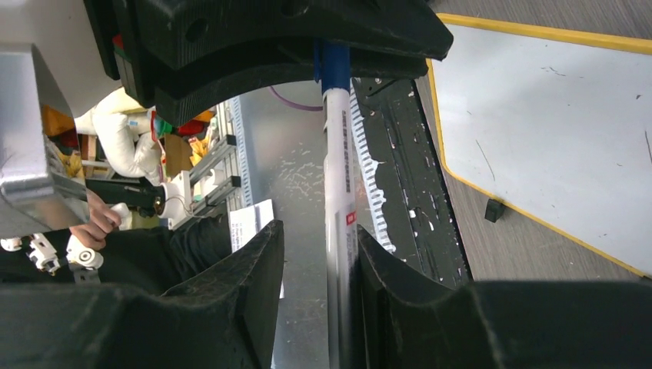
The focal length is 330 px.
please estimate depth for the spot at 489,34
(Unit: millimetres) Roughly is fine. Number only.
Answer:
243
please estimate depth for the spot at 356,48
(Unit: millimetres) Roughly is fine. Number only.
Answer:
138
please estimate depth for the spot at 507,80
(Unit: millimetres) Roughly is fine. Number only.
Answer:
258
please estimate depth for the spot at 337,93
(Unit: millimetres) Roughly is fine. Number only.
Answer:
121
please estimate depth for the spot at 366,210
(Unit: millimetres) Roughly is fine. Number only.
Answer:
544
please estimate depth for the spot at 170,257
(Unit: millimetres) Roughly is fine. Number only.
Answer:
1078
